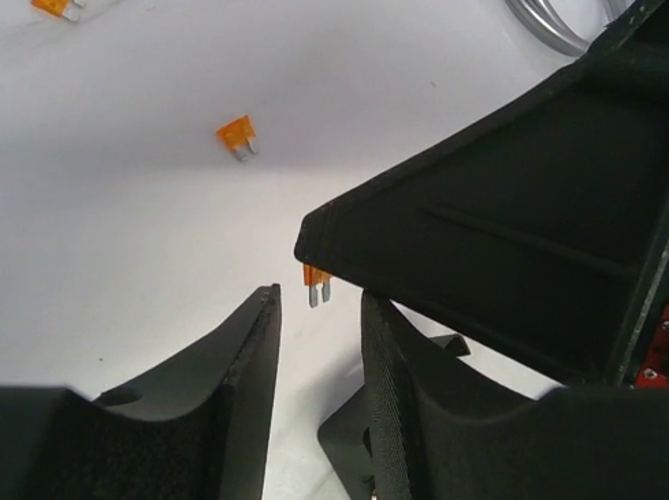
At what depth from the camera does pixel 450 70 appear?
0.392 metres

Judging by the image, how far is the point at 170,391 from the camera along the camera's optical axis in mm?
76

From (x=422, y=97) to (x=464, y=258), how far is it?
0.264 metres

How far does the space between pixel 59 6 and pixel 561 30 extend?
0.432m

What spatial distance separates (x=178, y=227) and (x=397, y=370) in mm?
171

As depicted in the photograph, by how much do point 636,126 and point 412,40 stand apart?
29.2 centimetres

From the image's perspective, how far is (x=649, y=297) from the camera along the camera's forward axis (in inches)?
4.05

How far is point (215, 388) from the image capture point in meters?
0.078

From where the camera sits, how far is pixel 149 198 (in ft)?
0.761

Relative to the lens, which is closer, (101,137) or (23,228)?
(23,228)

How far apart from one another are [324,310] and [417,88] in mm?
178

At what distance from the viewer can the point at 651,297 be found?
0.103 m

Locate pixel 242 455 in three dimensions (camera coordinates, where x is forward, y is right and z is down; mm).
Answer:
(83, -14, 31)

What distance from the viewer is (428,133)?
0.360m

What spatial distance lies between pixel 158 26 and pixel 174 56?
0.053 ft

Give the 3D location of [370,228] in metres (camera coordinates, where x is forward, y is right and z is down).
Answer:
(0.134, 0.009, -0.005)

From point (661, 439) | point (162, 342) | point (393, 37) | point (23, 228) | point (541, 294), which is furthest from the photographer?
point (393, 37)

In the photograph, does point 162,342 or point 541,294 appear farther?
point 162,342

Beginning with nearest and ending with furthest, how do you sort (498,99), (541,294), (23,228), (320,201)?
(541,294), (23,228), (320,201), (498,99)

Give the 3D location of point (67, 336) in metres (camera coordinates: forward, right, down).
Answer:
(0.201, -0.102, 0.033)

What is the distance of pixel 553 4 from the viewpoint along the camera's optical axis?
21.03 inches

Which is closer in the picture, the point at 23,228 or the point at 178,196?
the point at 23,228

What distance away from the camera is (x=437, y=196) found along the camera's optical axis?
12.7 cm
